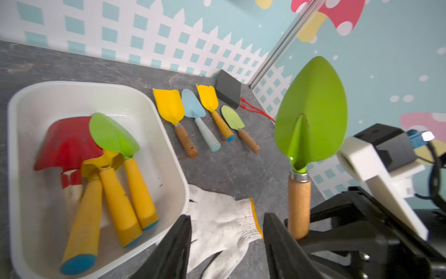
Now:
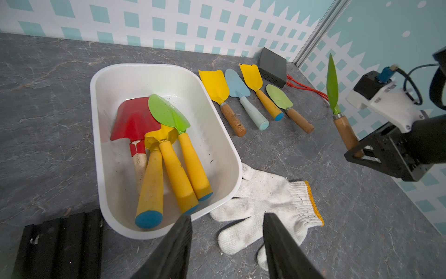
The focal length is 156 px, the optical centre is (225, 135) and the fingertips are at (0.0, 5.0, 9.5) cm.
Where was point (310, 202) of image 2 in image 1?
[253, 217]
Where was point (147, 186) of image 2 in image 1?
[80, 225]
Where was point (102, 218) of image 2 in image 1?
[13, 270]
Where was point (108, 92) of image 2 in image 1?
[35, 109]
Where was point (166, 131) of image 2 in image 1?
[110, 157]
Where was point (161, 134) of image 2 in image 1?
[103, 161]
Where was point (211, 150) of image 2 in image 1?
[160, 174]
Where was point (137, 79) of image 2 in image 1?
[76, 97]
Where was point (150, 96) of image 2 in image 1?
[93, 115]
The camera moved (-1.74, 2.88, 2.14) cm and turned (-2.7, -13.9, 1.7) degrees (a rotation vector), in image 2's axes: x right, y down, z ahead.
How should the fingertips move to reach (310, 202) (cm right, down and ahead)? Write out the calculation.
Same point in image 1: (253, 217)
Lens distortion: small
With the camera's turn undone = (253, 217) rotated by (2.7, 13.9, -1.7) degrees = (296, 212)
Disparity in x = 296 - 310 = -14 px
Pixels from centre = 296 - 225 = 71 px
Depth = (focal length * move right - pixels from centre * move ahead) / disparity = (156 * (-1.74) - 71 * 2.14) / (-14) = (-271.44 - 151.94) / (-14) = -423.38 / (-14) = 30.2 cm
Right of the camera ≈ 16.5 cm
Down from the camera ≈ 12.2 cm
Offset = (right, down, depth) - fingertips = (16.5, 12.2, 30.2) - (0.0, 5.0, 9.5) = (16.5, 7.2, 20.7) cm
Between the fingers? no
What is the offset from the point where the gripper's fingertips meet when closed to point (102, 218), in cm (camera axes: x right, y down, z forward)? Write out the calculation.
Same point in image 1: (13, 270)
Lens distortion: small, but non-square pixels can throw off triangulation
Estimated depth ≈ 18.2 cm
Right of the camera ≈ -14.4 cm
Down from the camera ≈ 9.2 cm
Offset = (right, down, depth) - fingertips = (-14.4, 9.2, 18.2) - (0.0, 5.0, 9.5) = (-14.4, 4.2, 8.7) cm
Between the fingers? no
